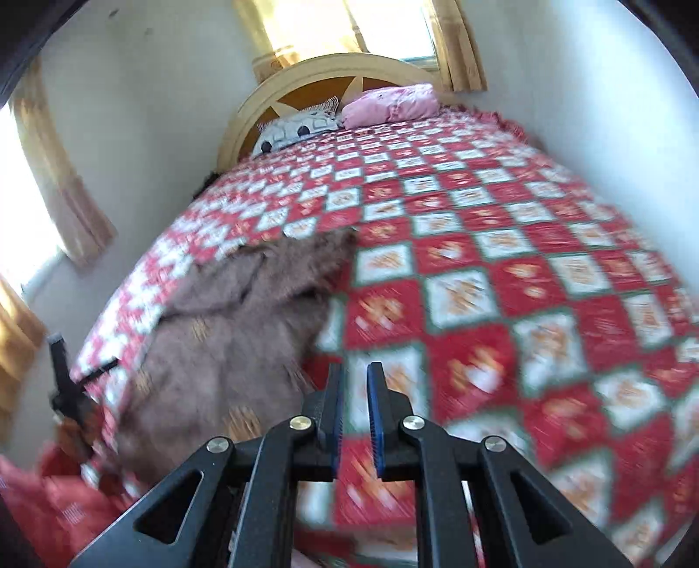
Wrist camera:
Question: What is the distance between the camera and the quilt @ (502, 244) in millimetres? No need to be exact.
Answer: The distance between the lens and the quilt @ (502, 244) is 382 millimeters.

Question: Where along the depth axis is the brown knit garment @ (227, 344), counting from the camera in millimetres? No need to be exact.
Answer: The image puts the brown knit garment @ (227, 344) at a depth of 394 millimeters.

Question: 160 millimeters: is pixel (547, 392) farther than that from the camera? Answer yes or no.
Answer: Yes

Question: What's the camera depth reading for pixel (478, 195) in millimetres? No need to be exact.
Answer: Pixel (478, 195) is at a depth of 506 millimeters.

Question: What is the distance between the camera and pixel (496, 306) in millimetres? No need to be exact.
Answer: In camera coordinates, pixel (496, 306) has a depth of 307 millimeters.

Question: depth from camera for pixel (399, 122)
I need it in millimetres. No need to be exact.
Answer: The camera is separated from pixel (399, 122) by 1167 millimeters.

